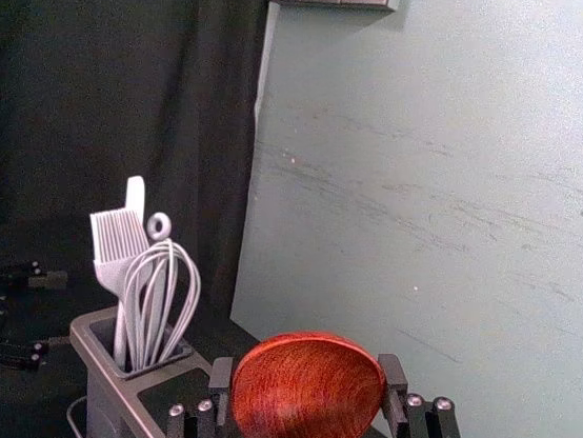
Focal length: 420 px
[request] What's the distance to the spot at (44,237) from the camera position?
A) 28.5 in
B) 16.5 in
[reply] A)
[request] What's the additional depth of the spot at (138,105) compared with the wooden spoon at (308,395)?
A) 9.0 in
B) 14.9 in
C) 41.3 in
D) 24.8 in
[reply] D)
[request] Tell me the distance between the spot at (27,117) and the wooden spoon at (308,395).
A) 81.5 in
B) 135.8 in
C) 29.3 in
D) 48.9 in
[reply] C)
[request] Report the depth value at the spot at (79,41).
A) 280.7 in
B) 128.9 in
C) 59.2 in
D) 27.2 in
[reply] D)
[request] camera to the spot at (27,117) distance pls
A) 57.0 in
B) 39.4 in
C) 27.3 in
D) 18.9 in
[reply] C)
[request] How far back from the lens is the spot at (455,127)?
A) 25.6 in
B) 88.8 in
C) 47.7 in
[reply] A)
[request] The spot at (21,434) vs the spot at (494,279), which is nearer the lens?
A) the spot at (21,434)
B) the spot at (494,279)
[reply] A)
